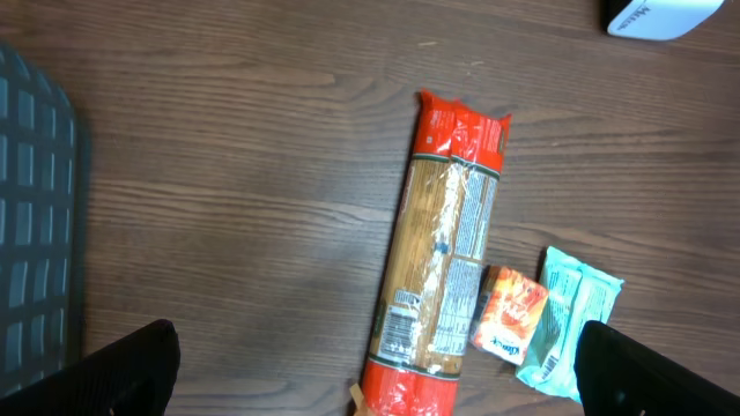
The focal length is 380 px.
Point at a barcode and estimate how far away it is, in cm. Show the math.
Location: (397, 341)
Edge pixels: (393, 360), (403, 310)
Apparent size = √((403 - 393)² + (360 - 310)²) = 51 px
Real size ≈ 4.2 cm
Depth = focal length · real size / apparent size = 380 · 4.2 / 51 = 31.3 cm
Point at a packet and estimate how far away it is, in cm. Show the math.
Location: (584, 289)
Edge pixels: (540, 391), (586, 264)
Apparent size = √((586 - 540)² + (391 - 264)²) = 135 px
Real size ≈ 12.5 cm
Depth = focal length · real size / apparent size = 380 · 12.5 / 135 = 35.2 cm
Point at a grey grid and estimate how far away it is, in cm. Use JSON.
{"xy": [37, 114], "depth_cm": 25.1}
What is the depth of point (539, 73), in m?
0.39
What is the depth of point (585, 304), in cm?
34.7
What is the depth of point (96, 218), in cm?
32.2
